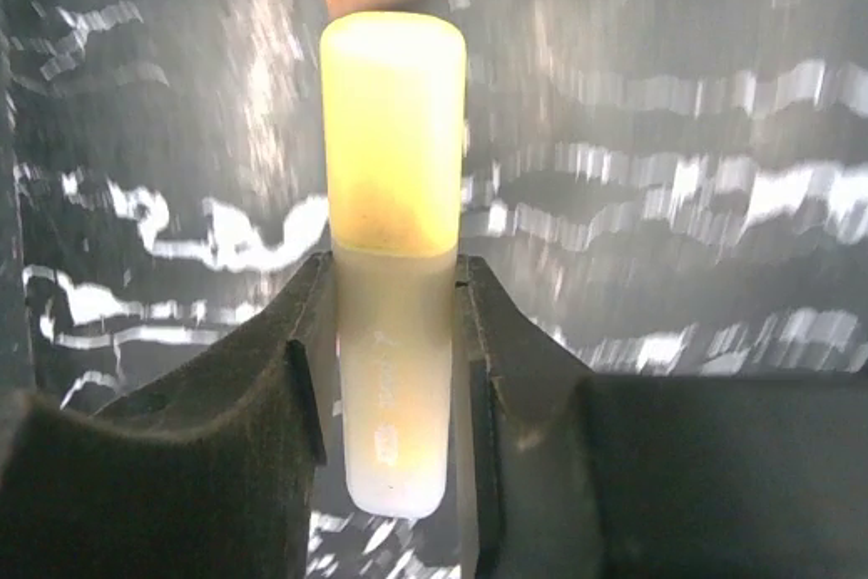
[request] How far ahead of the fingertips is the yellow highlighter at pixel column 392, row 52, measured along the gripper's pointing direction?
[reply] I'd say 1.0cm.
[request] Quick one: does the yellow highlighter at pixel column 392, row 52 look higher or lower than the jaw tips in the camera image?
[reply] The yellow highlighter at pixel column 392, row 52 is higher in the camera image.
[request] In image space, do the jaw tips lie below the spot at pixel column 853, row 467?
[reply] No.
